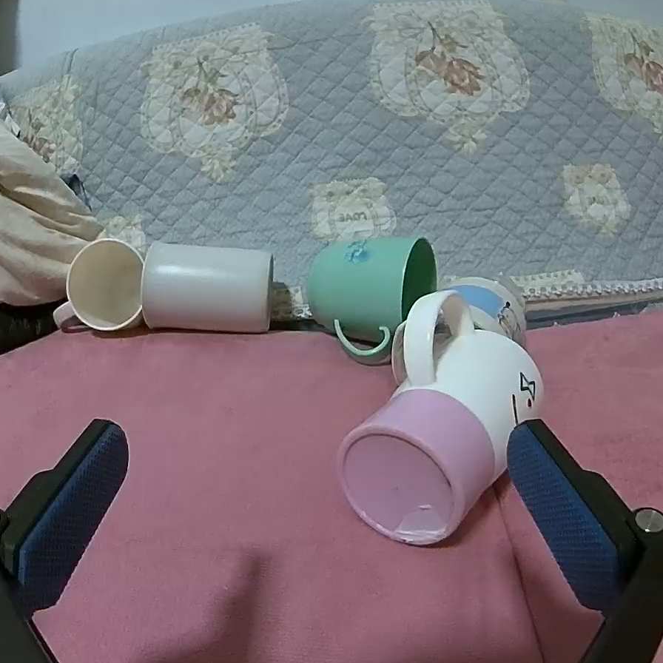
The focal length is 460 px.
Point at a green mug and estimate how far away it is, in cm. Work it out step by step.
Position in the image: (366, 283)
Edges: (335, 333), (400, 237)
Size in pixels = √((400 - 335)² + (333 - 237)²) = 116 px
Physical size ≈ 9.2 cm
Distance from the camera = focal length · physical size / size in pixels = 460 · 9.2 / 116 = 36.5 cm
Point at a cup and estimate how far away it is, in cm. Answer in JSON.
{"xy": [412, 470], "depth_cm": 17.2}
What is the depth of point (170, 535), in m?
0.184
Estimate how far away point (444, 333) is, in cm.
23.4
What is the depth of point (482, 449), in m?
0.176
